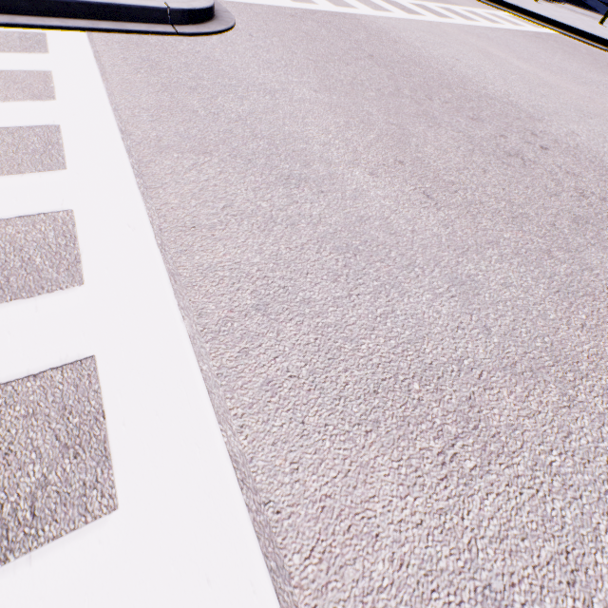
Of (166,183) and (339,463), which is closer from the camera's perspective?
(339,463)

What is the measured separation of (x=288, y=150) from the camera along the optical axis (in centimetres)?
351

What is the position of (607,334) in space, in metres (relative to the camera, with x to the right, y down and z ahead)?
(2.53, 0.26, 2.54)

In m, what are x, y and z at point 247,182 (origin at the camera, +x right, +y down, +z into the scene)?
(-0.56, -1.20, 3.01)

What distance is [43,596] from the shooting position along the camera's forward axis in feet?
3.90

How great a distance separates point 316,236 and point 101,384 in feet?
6.29

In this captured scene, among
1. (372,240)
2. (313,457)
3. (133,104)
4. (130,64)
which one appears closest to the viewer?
(313,457)

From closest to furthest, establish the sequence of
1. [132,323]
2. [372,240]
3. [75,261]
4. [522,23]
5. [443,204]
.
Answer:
[132,323] → [75,261] → [372,240] → [443,204] → [522,23]

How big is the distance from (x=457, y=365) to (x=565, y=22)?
19209 mm

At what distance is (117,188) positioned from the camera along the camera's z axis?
2.66 meters

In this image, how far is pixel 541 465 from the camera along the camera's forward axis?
1.80m

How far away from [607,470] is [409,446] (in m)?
1.25

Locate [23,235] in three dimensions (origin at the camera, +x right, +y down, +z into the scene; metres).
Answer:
(-2.04, -0.50, 2.21)

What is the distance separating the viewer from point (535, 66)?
824 cm

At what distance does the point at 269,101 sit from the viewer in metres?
4.23

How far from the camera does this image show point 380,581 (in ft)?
4.50

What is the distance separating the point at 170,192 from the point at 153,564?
2.63 m

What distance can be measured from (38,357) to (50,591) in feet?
3.60

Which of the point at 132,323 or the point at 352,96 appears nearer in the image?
the point at 132,323

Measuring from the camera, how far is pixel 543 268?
2943mm

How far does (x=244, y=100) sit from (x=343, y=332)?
3.73 m

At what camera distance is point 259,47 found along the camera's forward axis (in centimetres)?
553

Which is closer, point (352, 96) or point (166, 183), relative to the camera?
point (166, 183)
